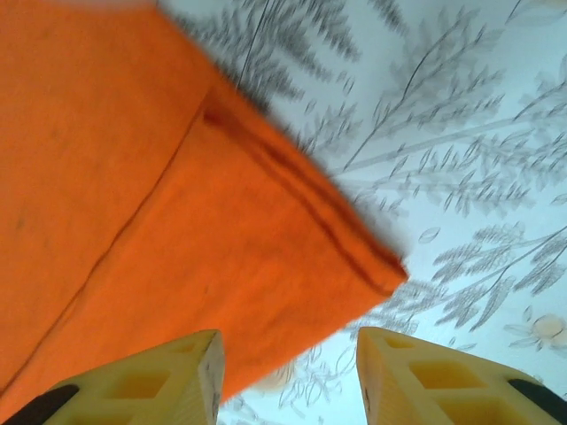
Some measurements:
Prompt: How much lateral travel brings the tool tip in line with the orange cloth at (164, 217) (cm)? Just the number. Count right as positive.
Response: -6.1

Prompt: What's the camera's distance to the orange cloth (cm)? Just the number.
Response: 17.0

